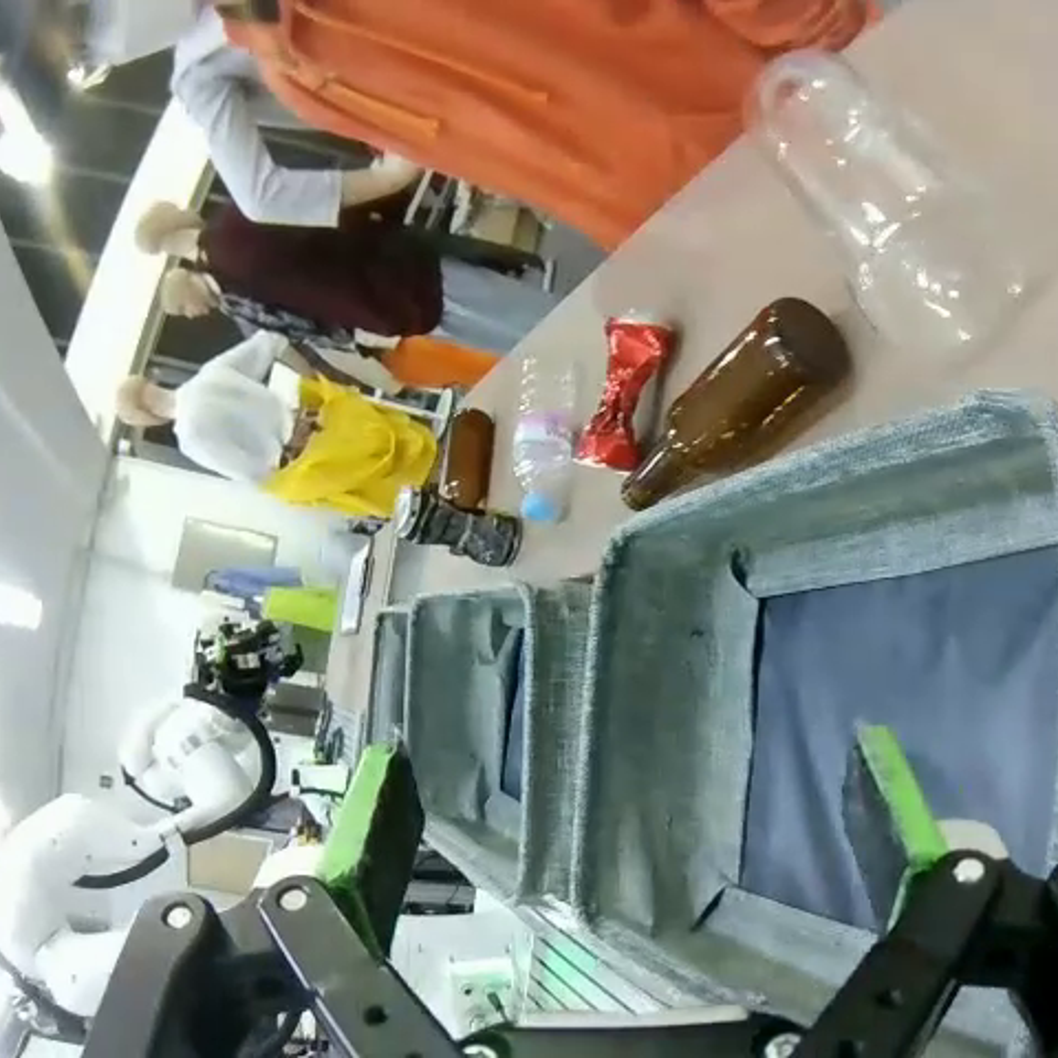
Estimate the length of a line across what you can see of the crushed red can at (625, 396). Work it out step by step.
Physical size ≈ 11.6 cm
Opposite edges: (608, 467), (645, 317)
Apparent size = √((645 − 608)² + (467 − 317)²) = 154 px
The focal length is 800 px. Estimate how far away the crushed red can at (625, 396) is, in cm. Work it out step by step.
Distance = focal length × physical size / apparent size = 800 × 11.6 / 154 = 60.3 cm
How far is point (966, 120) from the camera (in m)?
0.342
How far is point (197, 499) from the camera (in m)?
5.258
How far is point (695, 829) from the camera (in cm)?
43.0
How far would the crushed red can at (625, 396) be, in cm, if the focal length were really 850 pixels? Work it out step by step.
Distance = focal length × physical size / apparent size = 850 × 11.6 / 154 = 64.0 cm
